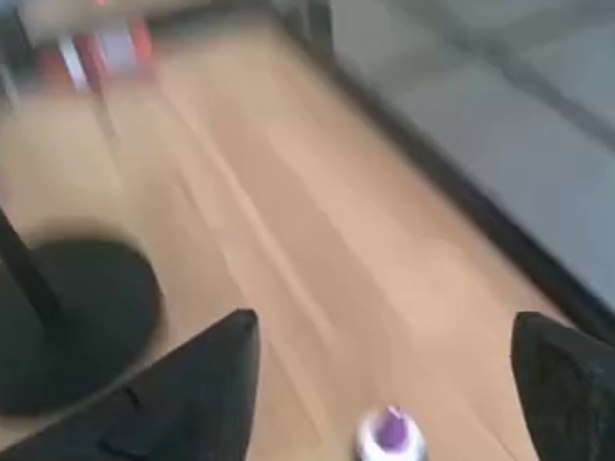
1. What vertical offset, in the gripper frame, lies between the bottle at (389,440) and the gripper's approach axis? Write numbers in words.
eleven centimetres down
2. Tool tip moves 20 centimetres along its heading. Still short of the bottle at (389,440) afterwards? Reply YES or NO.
NO
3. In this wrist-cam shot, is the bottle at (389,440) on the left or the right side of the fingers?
right
